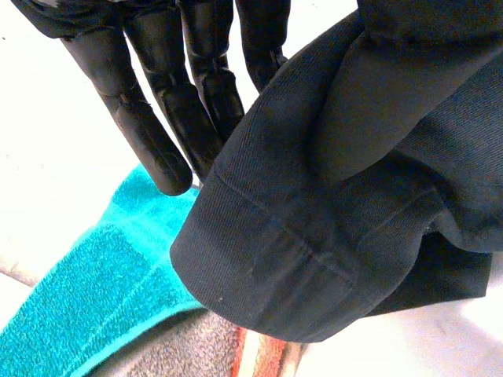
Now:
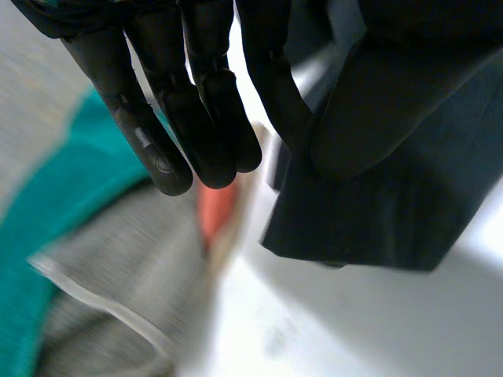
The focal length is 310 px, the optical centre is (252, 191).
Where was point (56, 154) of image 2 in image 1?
[89, 247]
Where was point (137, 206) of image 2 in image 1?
[159, 358]
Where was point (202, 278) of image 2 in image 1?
out of view
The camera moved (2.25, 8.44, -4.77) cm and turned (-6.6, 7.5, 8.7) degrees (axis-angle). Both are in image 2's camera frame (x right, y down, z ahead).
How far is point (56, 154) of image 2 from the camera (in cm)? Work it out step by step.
Match in image 1: (89, 247)
Lens distortion: small
With the camera's turn undone = (89, 247) rotated by (6.6, -7.5, -8.7) degrees = (46, 242)
Parallax in y = 242 − 154 = 88 px
Pixels from centre = 242 − 191 = 51 px
Depth = (focal length × move down − pixels from centre × move ahead) ÷ parallax = (310 × 8.44 − 51 × (-4.77)) ÷ 88 = (2616.4 − (-243.27)) ÷ 88 = 2859.67 ÷ 88 = 32.5 cm
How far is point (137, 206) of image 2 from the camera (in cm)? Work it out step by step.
Match in image 1: (159, 358)
Lens distortion: small
With the camera's turn undone = (159, 358) rotated by (6.6, -7.5, -8.7) degrees = (143, 335)
Parallax in y = 335 − 206 = 129 px
Pixels from centre = 335 − 191 = 144 px
Depth = (focal length × move down − pixels from centre × move ahead) ÷ parallax = (310 × 8.44 − 144 × (-4.77)) ÷ 129 = (2616.4 − (-686.88)) ÷ 129 = 3303.28 ÷ 129 = 25.6 cm
